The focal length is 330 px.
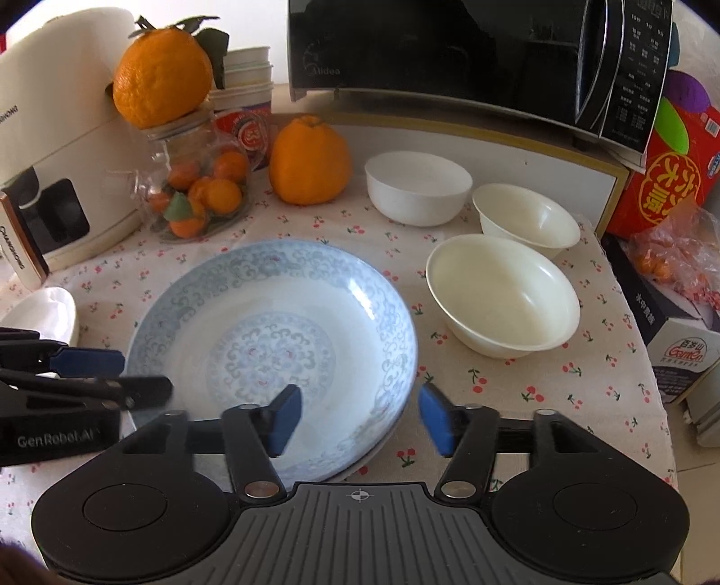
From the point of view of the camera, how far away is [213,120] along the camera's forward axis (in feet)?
0.901

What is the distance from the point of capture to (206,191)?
29.9 cm

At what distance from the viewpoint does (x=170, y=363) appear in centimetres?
19.8

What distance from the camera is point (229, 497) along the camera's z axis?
0.055 metres

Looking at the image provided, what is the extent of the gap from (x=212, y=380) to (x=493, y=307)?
217mm

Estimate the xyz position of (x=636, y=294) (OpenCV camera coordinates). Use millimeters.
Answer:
(481, -31, 444)

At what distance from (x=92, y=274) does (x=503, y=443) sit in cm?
39.3

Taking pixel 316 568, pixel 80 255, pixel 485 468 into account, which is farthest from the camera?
pixel 80 255

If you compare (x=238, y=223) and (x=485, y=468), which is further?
(x=238, y=223)

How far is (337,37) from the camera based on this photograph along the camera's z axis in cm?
27.2

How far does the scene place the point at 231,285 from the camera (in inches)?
9.47

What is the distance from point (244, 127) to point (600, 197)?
49.4cm

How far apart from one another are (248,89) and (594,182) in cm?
47.1

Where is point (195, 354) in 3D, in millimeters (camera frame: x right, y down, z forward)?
(-113, 29, 209)

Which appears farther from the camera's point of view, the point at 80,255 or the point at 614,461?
the point at 80,255

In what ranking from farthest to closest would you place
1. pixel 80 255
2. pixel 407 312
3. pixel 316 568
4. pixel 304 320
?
1. pixel 80 255
2. pixel 304 320
3. pixel 407 312
4. pixel 316 568

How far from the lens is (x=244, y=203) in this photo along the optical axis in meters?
0.329

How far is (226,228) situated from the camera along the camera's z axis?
0.322 m

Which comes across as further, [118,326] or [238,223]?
[238,223]

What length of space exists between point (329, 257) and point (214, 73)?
0.795 ft

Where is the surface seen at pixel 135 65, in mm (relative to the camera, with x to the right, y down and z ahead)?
(-186, -203, 172)

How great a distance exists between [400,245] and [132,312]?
25.2 centimetres

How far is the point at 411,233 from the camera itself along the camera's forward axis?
0.329 meters
